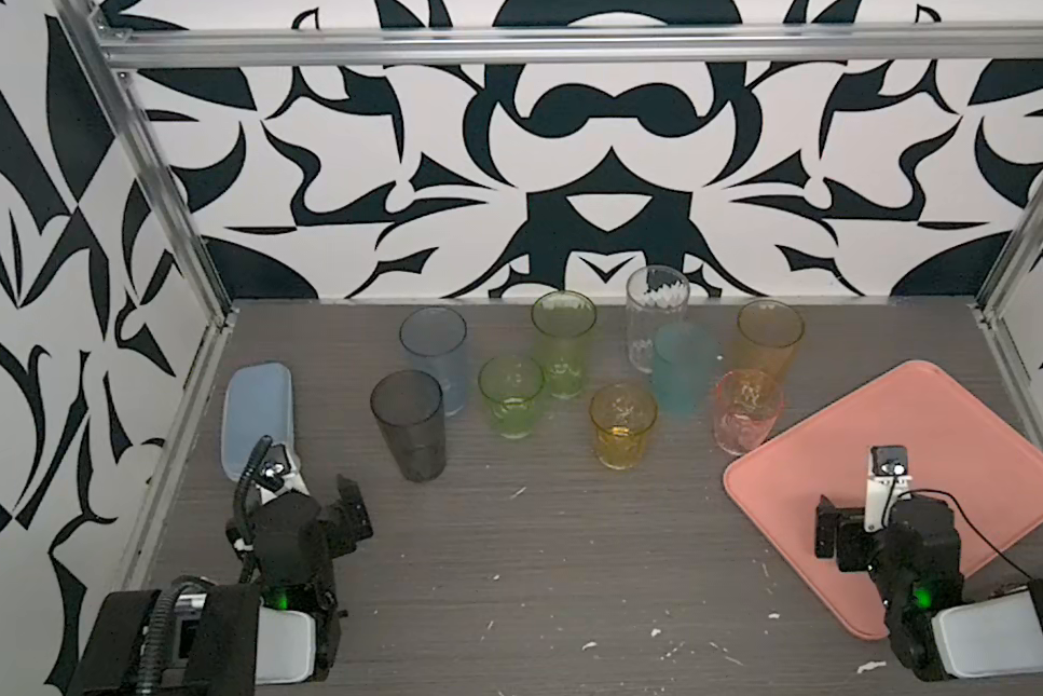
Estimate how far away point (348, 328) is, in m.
1.259
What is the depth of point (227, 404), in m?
1.093
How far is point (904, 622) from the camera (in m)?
0.746
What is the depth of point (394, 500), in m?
1.041
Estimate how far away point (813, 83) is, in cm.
102.3
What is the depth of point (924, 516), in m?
0.759
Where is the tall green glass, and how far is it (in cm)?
(563, 321), 103.9 cm
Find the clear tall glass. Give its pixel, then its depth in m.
(656, 294), 1.185 m
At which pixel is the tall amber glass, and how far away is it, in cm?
(769, 332), 102.3 cm
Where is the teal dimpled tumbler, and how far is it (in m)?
(686, 363), 1.069 m
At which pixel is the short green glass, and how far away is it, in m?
(505, 378), 1.028 m
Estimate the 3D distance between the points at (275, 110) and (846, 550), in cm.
87.2
